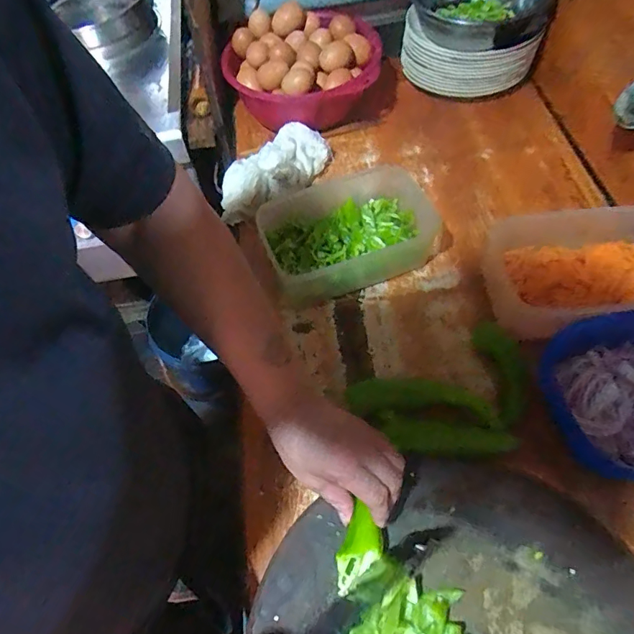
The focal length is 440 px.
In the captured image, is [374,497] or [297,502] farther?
[297,502]

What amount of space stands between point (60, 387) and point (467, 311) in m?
0.50

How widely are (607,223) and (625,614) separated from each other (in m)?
0.44

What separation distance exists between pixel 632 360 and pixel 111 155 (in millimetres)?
560

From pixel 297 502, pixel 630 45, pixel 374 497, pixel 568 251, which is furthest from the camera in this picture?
pixel 630 45

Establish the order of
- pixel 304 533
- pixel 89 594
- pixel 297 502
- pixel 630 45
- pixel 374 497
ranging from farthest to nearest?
pixel 630 45, pixel 297 502, pixel 304 533, pixel 374 497, pixel 89 594

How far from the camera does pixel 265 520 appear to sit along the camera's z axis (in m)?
0.46

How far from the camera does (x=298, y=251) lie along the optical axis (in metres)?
0.60

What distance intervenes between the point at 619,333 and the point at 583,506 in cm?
19.6

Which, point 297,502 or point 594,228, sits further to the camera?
point 594,228

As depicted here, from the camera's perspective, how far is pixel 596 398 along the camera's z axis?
20.08 inches

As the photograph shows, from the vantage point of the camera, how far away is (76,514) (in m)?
0.24

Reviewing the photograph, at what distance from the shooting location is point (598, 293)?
1.850 ft

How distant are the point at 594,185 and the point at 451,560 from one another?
560mm

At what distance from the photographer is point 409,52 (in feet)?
2.66

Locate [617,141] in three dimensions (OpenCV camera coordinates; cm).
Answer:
(38.7, -22.6, 62.2)

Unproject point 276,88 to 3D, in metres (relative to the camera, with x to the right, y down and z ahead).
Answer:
(-0.066, -0.352, 0.699)

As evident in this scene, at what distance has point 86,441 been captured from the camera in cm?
23.6

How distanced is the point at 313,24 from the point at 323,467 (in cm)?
72.7

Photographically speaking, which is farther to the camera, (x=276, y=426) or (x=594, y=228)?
(x=594, y=228)

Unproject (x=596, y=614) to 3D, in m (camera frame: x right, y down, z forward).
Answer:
(0.235, 0.252, 0.384)

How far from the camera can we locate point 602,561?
0.41m

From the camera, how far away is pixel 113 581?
30.0 centimetres
